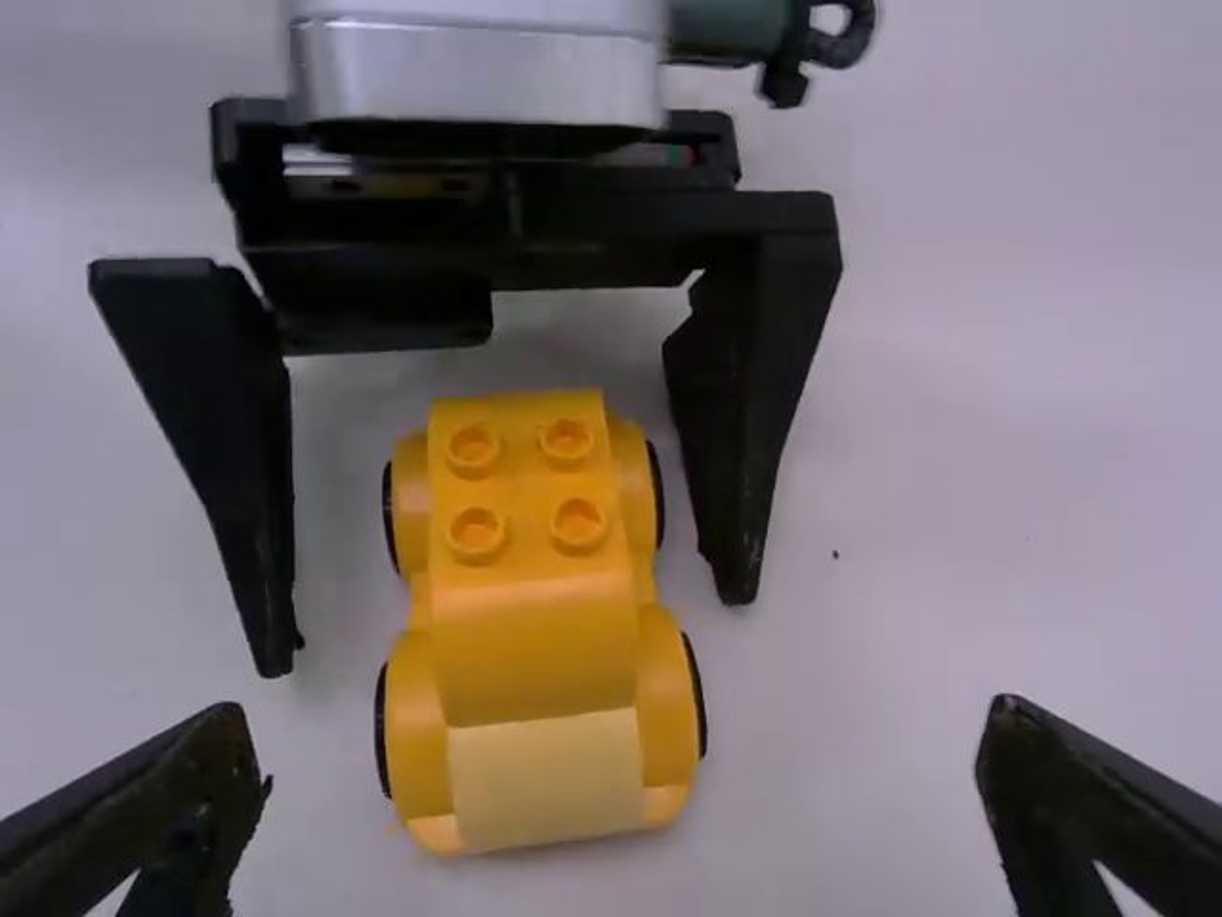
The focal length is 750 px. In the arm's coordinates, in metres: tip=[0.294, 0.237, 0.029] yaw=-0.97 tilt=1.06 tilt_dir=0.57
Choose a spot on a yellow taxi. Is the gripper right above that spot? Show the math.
Yellow taxi: at (531, 633)
Spot straight below the gripper: (606, 801)
Error right in the image ≈ -0.012 m
Error up in the image ≈ 0.021 m
Image right, in the arm's axes = (cos(yaw), sin(yaw)) = (cos(-0.97), sin(-0.97)) = (0.565, -0.825)
Image up, in the arm's axes = (-sin(yaw), cos(yaw)) = (0.825, 0.565)
Move = error right × image right + error up × image up = -0.012 × (0.565, -0.825) + 0.021 × (0.825, 0.565) = (0.011, 0.022) m
Target = tip + move = (0.294, 0.237) + (0.011, 0.022) = (0.305, 0.259) m
Length of the move = √(0.011² + 0.022²) = 0.025 m
Lined up (within 0.02 m)? 0.025 ≥ 0.02, so no
